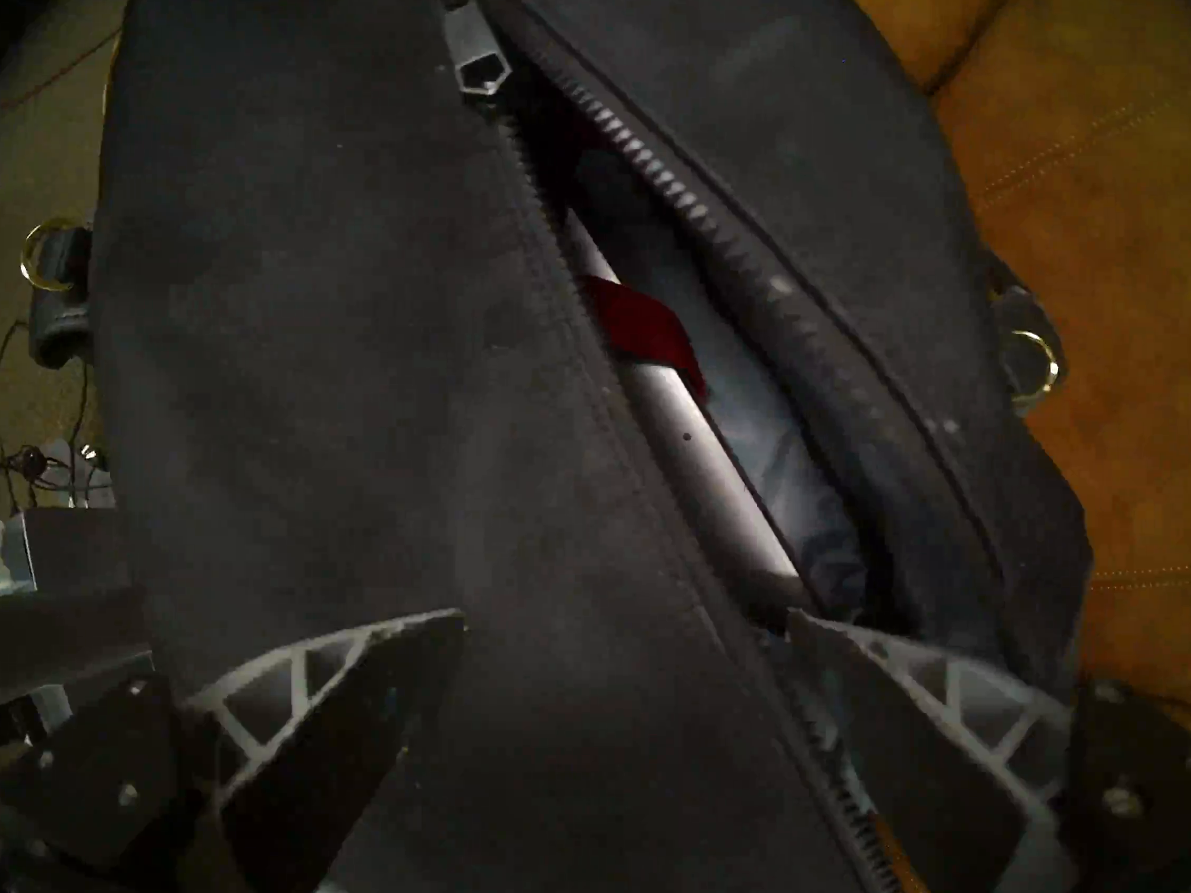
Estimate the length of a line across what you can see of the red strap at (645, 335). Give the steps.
Real span: about 2.6 cm
Opposite edges: (634, 356), (664, 305)
Span in the image = sqrt((664 - 634)^2 + (356 - 305)^2) = 59 px
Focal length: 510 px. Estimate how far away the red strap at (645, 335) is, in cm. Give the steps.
Distance from the camera = focal length * real span / span in the image = 510 * 2.6 / 59 = 22.5 cm
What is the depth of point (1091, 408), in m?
0.29
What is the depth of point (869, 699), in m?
0.08
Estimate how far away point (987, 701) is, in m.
0.07
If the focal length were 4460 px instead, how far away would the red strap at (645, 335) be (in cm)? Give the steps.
Distance from the camera = focal length * real span / span in the image = 4460 * 2.6 / 59 = 196.5 cm
